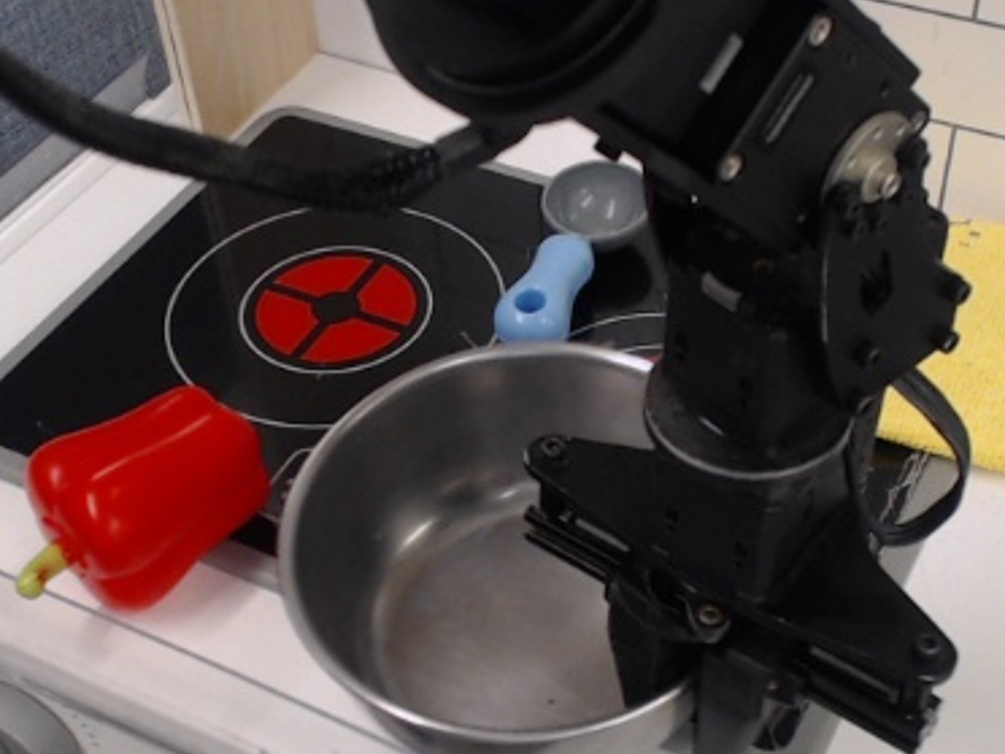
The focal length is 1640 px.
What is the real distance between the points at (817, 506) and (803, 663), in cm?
3.6
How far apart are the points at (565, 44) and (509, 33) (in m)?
0.007
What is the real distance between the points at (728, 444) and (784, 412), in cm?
1.4
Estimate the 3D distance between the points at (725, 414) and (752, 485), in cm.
1.4
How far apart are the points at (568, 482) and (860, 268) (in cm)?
10.9
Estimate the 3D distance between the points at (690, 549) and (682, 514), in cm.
1.0
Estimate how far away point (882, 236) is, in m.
0.267
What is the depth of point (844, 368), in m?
0.285
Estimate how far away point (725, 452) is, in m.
0.305
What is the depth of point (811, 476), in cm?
32.4
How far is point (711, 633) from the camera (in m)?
0.363
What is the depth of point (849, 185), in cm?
25.4
